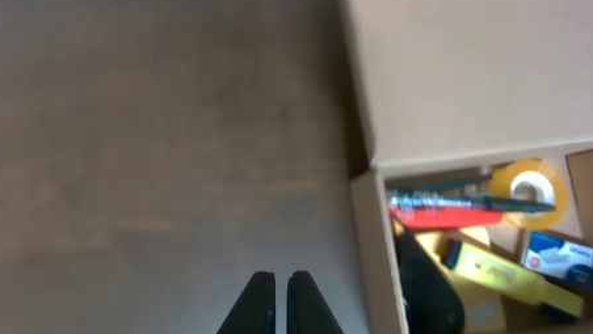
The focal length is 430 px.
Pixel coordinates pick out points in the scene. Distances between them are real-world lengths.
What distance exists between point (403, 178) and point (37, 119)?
1.034 ft

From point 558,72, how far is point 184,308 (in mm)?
320

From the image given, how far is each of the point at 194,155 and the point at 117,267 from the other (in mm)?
111

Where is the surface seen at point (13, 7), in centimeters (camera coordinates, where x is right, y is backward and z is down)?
(-26.0, -37.0, -14.7)

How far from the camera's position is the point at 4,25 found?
0.367 m

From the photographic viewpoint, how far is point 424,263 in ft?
1.082

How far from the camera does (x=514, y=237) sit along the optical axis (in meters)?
0.358

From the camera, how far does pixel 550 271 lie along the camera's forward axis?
345mm

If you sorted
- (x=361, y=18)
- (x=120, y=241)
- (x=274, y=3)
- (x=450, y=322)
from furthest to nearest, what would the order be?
(x=274, y=3), (x=120, y=241), (x=450, y=322), (x=361, y=18)

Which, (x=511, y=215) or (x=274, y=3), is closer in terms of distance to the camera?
(x=511, y=215)

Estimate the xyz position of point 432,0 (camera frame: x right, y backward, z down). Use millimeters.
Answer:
(90, -282, -111)

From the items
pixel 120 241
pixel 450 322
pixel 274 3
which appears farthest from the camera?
pixel 274 3

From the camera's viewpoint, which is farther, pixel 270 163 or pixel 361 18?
pixel 270 163

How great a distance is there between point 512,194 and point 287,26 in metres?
0.236

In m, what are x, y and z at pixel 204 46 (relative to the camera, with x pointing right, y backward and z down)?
(-0.083, -0.372, -0.108)

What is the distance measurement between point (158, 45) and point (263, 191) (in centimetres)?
16.2

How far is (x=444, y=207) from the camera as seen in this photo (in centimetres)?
33.9

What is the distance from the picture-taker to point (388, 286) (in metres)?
0.277

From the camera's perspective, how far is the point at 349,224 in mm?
359

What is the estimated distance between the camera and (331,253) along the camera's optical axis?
35.6cm

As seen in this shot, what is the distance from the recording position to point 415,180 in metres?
0.348

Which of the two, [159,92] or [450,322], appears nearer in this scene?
[450,322]

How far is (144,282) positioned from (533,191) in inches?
12.81
